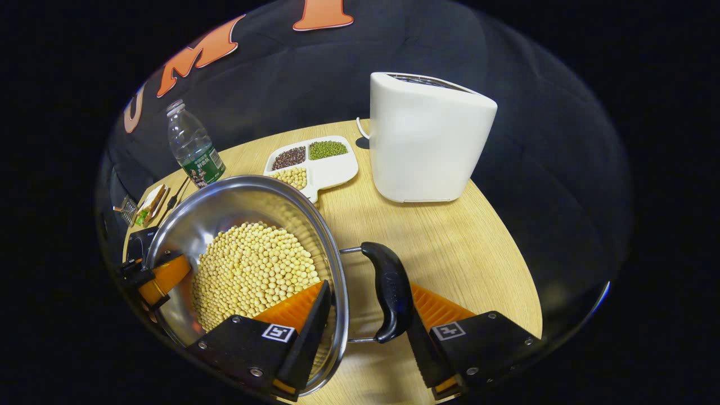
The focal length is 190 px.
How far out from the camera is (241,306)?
0.410 ft

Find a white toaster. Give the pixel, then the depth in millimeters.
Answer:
(427,140), 143 millimeters

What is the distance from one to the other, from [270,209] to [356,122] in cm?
37.5

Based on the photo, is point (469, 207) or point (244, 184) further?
point (469, 207)

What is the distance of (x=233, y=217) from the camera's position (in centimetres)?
18.7

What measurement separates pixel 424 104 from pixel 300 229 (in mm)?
167

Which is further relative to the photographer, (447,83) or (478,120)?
(447,83)

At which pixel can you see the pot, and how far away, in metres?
(236, 205), 0.177 metres

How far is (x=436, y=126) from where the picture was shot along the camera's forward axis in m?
0.13

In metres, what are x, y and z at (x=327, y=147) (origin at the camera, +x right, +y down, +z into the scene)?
(-0.063, -0.124, 0.309)

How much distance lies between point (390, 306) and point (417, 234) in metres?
0.11

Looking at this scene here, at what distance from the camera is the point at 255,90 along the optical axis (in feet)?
1.09

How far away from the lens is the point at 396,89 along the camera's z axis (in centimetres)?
11.3

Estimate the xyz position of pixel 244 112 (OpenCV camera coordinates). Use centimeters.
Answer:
(-34.1, -31.4, 37.5)

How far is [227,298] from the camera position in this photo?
0.13 metres

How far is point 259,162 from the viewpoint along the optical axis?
31.9 cm

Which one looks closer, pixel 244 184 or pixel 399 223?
pixel 244 184

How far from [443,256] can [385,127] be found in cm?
15.7

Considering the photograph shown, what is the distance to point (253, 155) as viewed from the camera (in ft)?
1.13
